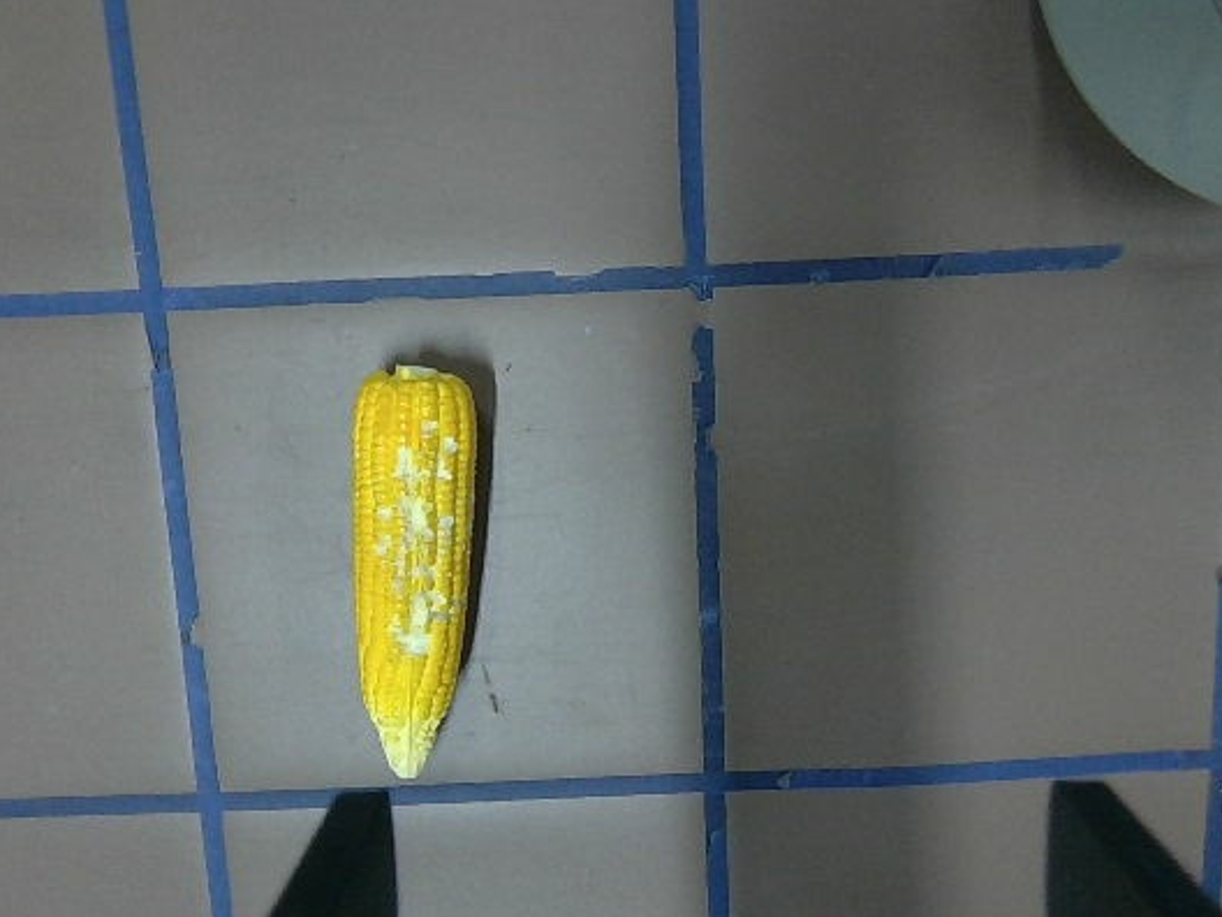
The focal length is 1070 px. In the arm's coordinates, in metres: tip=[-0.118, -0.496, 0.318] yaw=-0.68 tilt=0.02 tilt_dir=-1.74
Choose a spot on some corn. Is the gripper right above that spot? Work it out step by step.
Corn: pixel (415, 413)
Spot straight below the gripper: (655, 461)
Error right in the image ≈ -0.098 m
Error up in the image ≈ 0.030 m
Image right, in the arm's axes = (cos(yaw), sin(yaw)) = (cos(-0.68), sin(-0.68)) = (0.778, -0.629)
Image up, in the arm's axes = (-sin(yaw), cos(yaw)) = (0.629, 0.778)
Move = error right · image right + error up · image up = -0.098 · (0.778, -0.629) + 0.030 · (0.629, 0.778) = (-0.057, 0.085) m
New position = tip + move = (-0.118, -0.496) + (-0.057, 0.085) = (-0.175, -0.411) m
Distance to move = √((-0.057)² + 0.085²) = 0.102 m
Lined up (within 0.02 m)? 0.102 ≥ 0.02, so no
